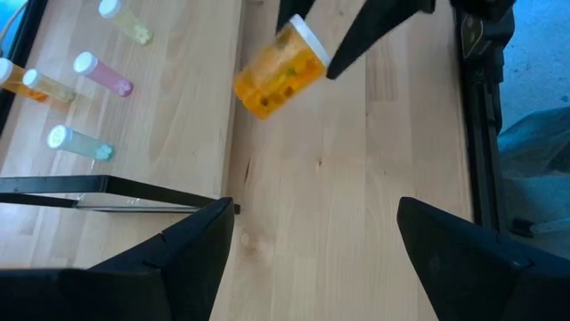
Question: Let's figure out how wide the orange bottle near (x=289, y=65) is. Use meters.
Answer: 0.036m

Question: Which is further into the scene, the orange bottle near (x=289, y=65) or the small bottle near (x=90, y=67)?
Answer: The small bottle

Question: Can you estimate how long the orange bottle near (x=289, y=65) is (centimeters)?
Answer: 6.6cm

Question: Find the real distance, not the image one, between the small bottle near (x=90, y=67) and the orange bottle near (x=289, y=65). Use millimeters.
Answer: 258mm

